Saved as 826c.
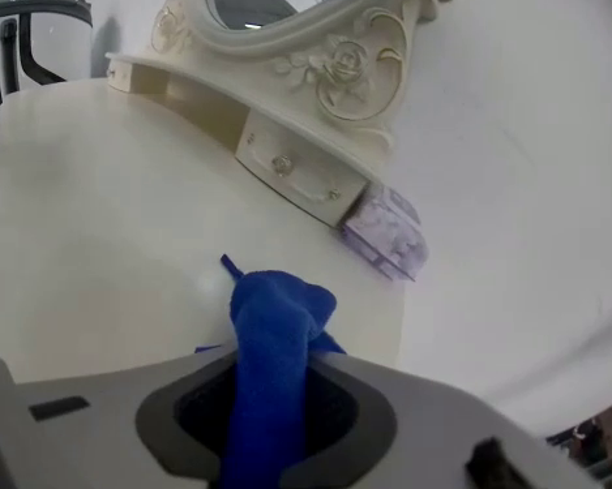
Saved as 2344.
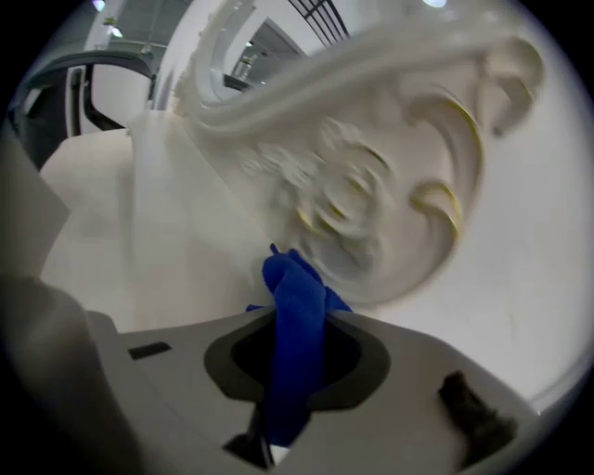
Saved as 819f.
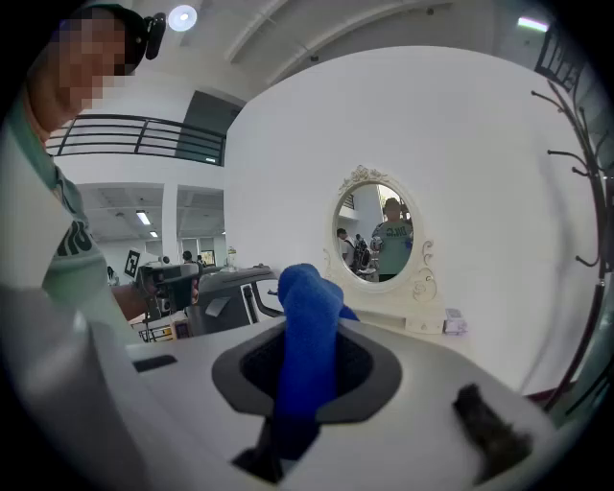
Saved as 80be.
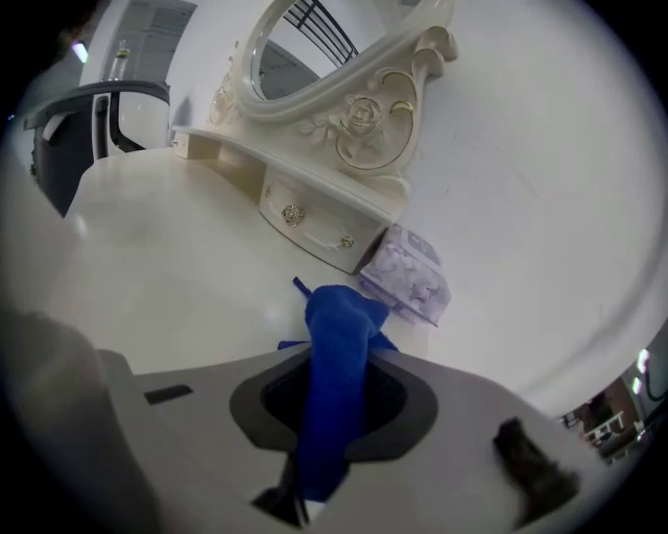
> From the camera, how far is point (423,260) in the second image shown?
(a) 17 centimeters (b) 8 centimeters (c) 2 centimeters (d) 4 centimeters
(b) 8 centimeters
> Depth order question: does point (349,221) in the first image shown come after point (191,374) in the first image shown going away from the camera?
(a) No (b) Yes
(b) Yes
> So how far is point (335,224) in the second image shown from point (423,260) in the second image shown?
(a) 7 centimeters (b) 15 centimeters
(a) 7 centimeters
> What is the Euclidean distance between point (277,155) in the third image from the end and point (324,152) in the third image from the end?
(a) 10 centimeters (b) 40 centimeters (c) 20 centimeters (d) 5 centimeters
(d) 5 centimeters
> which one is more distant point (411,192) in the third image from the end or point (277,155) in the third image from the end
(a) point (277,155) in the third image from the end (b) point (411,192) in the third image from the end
(a) point (277,155) in the third image from the end
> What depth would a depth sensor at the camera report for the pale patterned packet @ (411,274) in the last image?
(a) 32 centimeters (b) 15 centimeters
(b) 15 centimeters
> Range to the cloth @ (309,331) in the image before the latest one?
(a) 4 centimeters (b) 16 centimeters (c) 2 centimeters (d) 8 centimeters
(d) 8 centimeters
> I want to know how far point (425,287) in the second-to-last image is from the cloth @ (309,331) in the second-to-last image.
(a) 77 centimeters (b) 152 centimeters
(a) 77 centimeters
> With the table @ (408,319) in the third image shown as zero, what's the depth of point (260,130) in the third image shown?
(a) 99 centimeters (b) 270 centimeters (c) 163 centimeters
(a) 99 centimeters
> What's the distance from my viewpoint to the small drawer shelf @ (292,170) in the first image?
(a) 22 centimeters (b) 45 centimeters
(a) 22 centimeters
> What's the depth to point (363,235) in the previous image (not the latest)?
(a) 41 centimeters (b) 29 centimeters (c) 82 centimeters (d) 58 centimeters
(c) 82 centimeters
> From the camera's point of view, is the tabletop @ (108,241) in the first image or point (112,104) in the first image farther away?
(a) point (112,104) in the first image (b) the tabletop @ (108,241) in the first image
(a) point (112,104) in the first image
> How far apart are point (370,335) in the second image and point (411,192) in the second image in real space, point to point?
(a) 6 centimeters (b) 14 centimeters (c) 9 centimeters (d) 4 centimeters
(c) 9 centimeters
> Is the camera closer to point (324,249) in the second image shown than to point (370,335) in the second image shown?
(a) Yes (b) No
(b) No
